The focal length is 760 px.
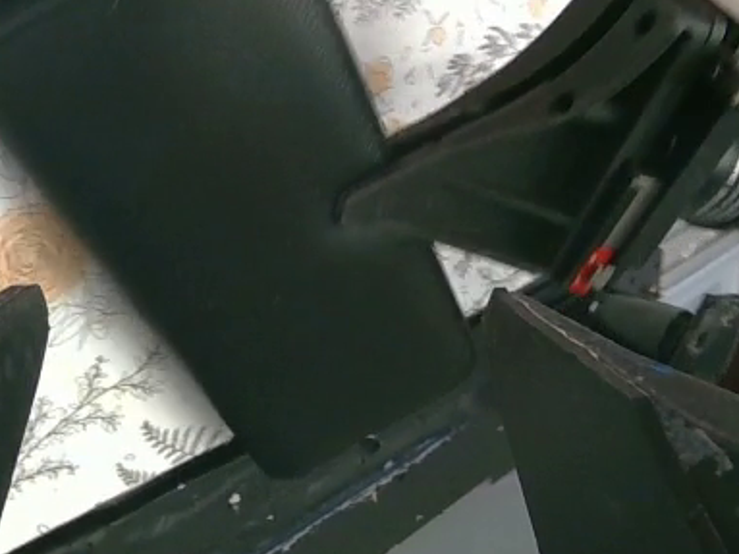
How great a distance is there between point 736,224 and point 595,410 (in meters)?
0.203

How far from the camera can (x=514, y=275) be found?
49.6 cm

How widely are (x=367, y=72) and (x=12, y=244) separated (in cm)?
18.3

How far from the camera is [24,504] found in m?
0.284

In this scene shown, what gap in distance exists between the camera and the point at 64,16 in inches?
7.56

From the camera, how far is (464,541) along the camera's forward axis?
0.540 meters

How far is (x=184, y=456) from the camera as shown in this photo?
336 millimetres

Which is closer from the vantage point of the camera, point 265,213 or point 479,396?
point 265,213

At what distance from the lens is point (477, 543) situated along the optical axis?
554 millimetres

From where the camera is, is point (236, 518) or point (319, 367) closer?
point (319, 367)

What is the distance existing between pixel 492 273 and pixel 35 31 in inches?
13.28

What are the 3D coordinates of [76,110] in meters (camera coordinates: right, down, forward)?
(-0.085, -0.048, 0.208)

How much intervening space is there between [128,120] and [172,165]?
2.0 cm

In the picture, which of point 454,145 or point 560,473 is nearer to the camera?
point 560,473

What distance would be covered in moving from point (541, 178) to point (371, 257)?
0.064m

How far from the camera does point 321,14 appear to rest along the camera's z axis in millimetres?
224

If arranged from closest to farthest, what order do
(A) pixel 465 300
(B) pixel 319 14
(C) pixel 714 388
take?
(C) pixel 714 388, (B) pixel 319 14, (A) pixel 465 300

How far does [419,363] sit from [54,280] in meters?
0.145

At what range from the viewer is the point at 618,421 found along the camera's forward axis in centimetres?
10.1

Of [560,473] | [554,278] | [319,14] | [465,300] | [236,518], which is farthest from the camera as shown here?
[465,300]

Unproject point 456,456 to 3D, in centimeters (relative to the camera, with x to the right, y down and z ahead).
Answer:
(5.3, 11.3, 50.2)

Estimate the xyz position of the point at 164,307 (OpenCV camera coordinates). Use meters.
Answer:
(-0.071, 0.011, 0.257)

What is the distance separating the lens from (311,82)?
9.10 inches
